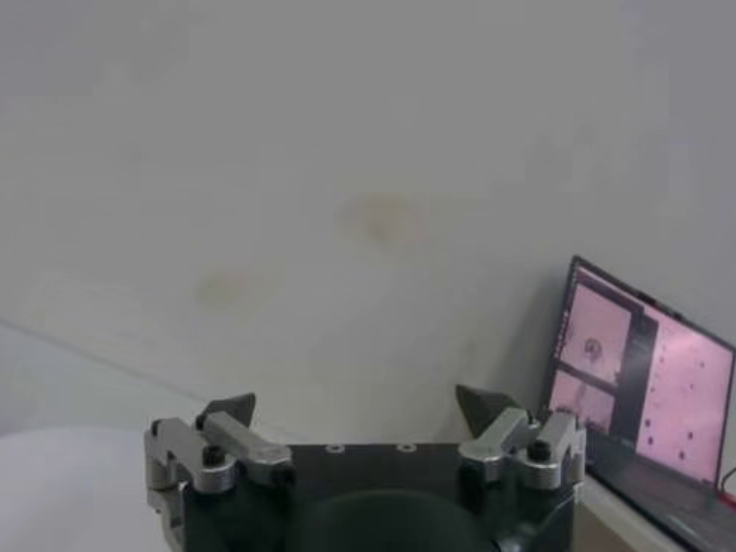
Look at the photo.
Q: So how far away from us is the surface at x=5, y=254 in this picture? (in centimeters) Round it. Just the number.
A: 56
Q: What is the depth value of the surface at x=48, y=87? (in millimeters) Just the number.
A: 568
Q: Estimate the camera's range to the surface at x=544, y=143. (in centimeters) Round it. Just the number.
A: 74
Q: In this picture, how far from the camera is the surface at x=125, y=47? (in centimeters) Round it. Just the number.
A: 59
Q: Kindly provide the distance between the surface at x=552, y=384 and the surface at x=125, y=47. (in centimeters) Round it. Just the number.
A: 70
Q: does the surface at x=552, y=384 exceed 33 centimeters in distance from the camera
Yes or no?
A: yes
